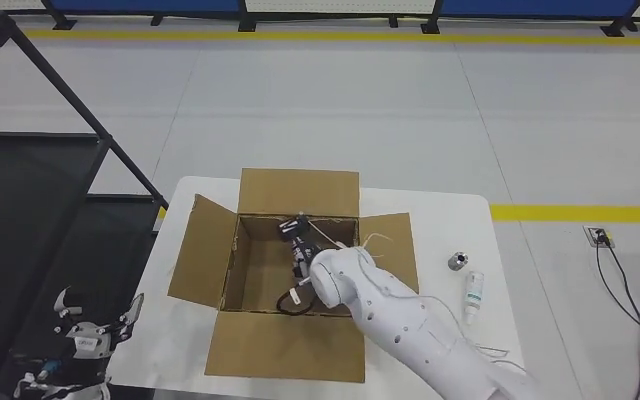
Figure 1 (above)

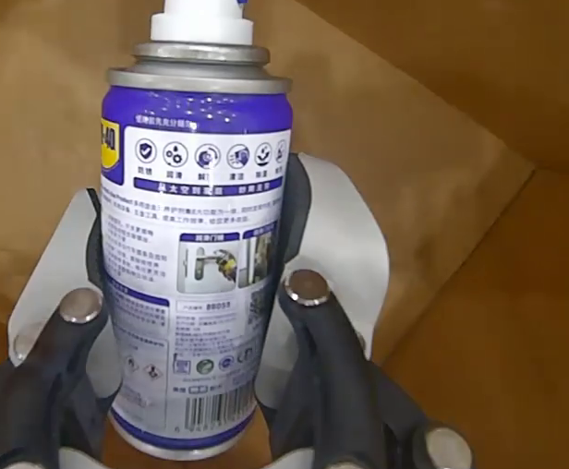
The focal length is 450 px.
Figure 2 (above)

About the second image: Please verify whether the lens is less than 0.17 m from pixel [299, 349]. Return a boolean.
true
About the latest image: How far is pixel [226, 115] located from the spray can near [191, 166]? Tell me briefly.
Close to 0.013 m.
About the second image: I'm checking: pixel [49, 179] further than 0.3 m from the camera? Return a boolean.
false
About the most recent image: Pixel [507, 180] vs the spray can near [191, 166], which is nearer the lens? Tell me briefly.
The spray can near [191, 166].
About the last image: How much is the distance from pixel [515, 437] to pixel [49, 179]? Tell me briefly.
0.218 m
